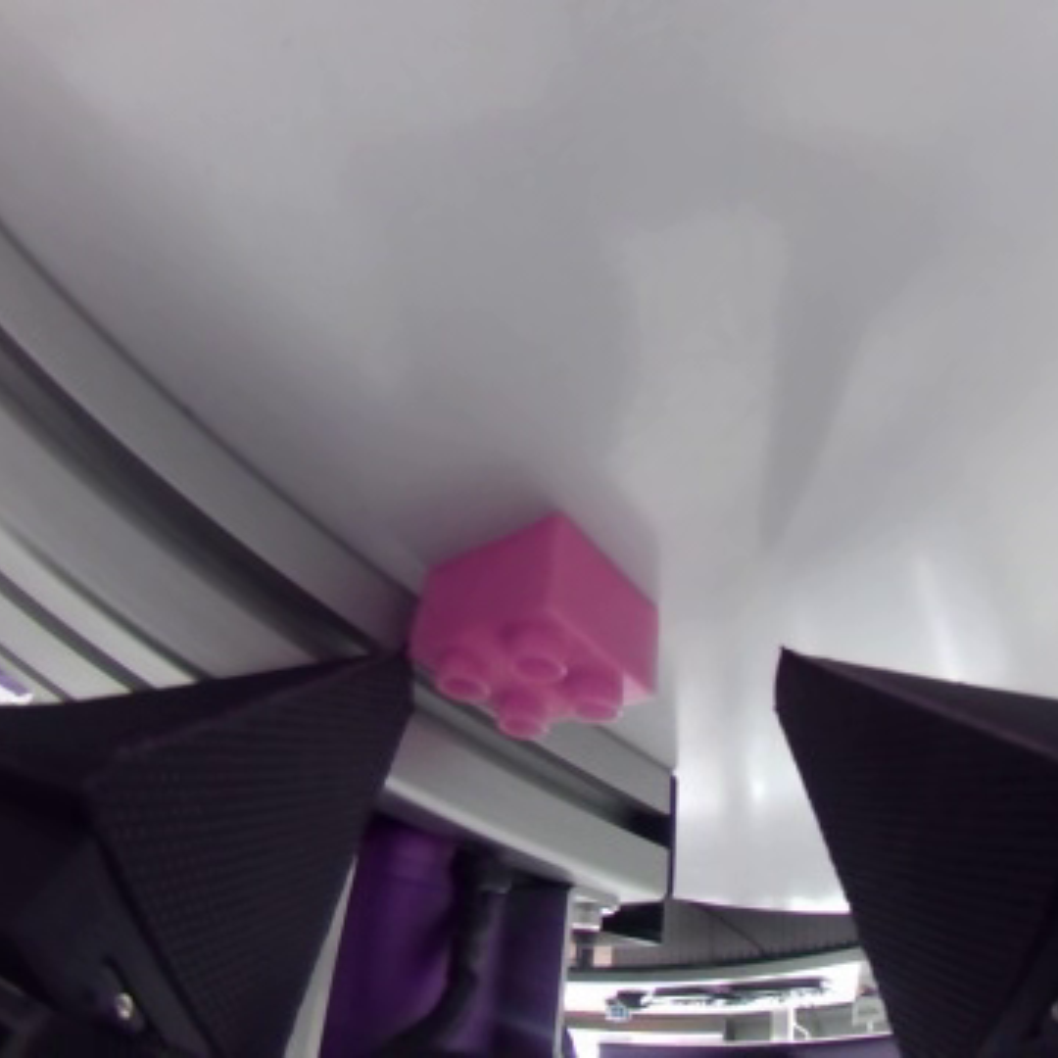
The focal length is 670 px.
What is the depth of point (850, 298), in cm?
7.8
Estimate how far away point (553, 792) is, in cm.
13.8
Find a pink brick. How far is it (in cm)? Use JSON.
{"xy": [536, 624], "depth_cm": 9.8}
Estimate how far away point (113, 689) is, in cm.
9.2
